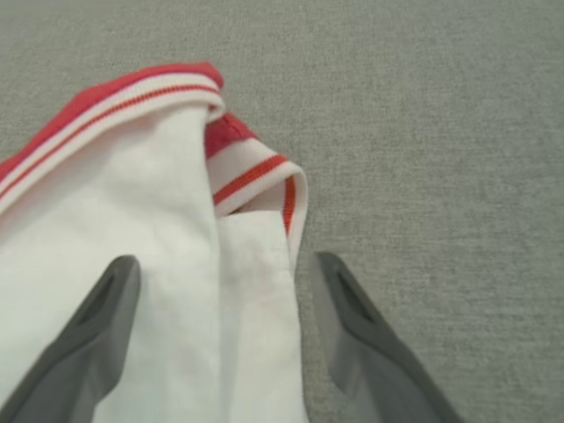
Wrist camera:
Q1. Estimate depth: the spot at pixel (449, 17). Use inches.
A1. Approximately 8.7 inches.

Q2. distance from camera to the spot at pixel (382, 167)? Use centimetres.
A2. Approximately 15.6 centimetres.

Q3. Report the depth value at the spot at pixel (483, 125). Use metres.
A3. Approximately 0.168 metres.

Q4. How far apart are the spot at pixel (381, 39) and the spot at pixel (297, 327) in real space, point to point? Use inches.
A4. Approximately 6.0 inches.

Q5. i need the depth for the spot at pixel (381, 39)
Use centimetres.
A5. Approximately 21.2 centimetres.

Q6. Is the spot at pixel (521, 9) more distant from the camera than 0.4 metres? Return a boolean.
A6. False

